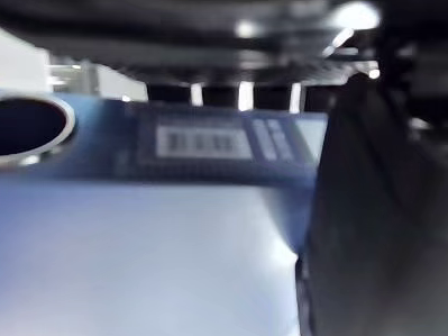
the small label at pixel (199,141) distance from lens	76 millimetres
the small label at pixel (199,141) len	21 millimetres
